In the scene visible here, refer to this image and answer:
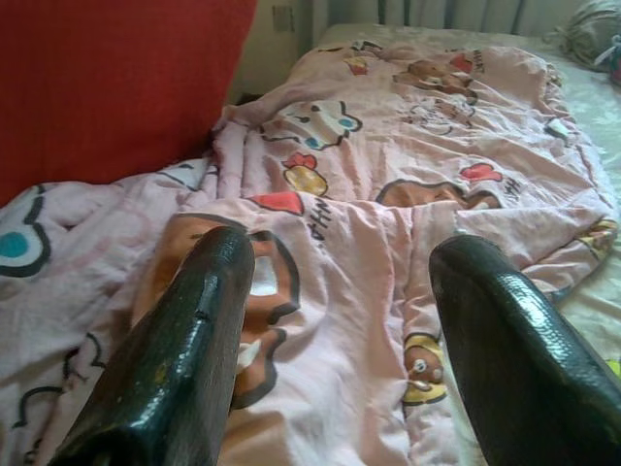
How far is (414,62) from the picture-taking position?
0.928m

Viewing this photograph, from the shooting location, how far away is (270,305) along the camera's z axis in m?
0.310

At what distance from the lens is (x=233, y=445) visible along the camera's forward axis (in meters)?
0.249

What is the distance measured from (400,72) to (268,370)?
817 mm

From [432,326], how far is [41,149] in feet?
1.339

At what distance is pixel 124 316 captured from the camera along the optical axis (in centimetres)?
32.5

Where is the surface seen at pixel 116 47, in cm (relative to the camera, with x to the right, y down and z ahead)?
(-18.8, -17.8, 36.9)

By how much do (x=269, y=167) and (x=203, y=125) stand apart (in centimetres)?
15.2

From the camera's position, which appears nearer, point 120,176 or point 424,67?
point 120,176

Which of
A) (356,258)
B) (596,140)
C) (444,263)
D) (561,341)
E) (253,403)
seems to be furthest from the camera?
(596,140)

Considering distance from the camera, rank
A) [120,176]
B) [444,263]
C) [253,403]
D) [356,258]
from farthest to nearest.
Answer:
[120,176] → [356,258] → [253,403] → [444,263]

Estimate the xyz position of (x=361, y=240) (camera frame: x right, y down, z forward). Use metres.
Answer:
(0.050, 0.008, 0.403)

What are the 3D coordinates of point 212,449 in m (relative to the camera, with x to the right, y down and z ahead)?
(-0.018, 0.039, 0.070)

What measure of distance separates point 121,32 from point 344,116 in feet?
1.416

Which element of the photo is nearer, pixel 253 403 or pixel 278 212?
pixel 253 403

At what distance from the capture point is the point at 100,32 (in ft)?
1.123

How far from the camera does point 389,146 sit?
0.654 metres

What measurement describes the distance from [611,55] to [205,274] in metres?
1.188

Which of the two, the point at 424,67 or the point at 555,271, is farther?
the point at 424,67

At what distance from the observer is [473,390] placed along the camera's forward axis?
0.080 meters

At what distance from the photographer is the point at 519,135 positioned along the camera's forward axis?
0.702 metres

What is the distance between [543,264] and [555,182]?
0.206m

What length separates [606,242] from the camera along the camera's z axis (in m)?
0.485
